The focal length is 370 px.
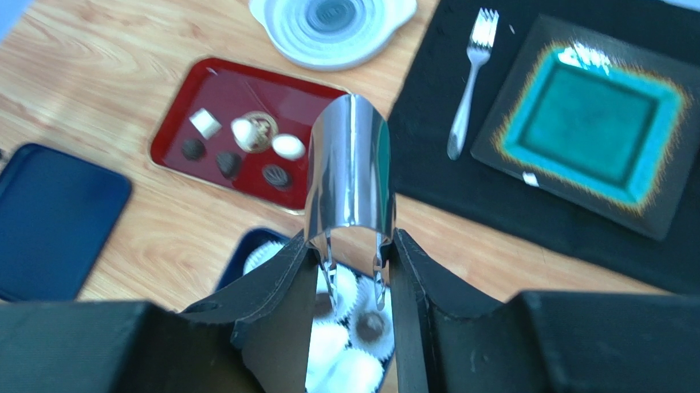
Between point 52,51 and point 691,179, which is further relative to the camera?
point 52,51

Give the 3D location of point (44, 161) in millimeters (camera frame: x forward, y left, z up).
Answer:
(495, 412, 48)

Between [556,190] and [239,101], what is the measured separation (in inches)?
15.60

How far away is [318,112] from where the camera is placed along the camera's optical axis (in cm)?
47.0

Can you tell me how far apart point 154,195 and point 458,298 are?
0.473 metres

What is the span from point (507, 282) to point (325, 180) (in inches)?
13.26

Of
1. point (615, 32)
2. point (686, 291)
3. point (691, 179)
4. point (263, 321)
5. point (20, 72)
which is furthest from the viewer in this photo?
point (20, 72)

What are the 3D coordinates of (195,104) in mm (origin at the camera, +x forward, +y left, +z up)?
(494, 207, 124)

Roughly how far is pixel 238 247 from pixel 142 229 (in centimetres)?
16.1

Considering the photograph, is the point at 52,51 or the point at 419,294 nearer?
the point at 419,294

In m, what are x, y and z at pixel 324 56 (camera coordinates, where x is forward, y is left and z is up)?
(0.484, 0.033, 0.184)

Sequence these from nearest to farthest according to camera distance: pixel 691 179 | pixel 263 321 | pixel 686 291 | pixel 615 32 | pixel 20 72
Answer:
pixel 263 321 → pixel 686 291 → pixel 691 179 → pixel 615 32 → pixel 20 72

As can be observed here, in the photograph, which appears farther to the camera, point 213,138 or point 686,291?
point 213,138

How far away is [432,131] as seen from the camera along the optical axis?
1.445 ft

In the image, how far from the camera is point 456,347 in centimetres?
5.3

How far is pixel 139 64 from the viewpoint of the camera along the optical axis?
526 millimetres

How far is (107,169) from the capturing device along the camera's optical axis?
18.75 inches

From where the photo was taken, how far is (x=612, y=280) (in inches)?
15.03

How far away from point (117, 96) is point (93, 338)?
59.0 cm

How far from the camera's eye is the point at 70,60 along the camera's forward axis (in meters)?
0.541

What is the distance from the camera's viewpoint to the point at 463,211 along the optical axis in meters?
0.409

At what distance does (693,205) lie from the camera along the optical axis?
0.383 m

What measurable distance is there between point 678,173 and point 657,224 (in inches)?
2.56
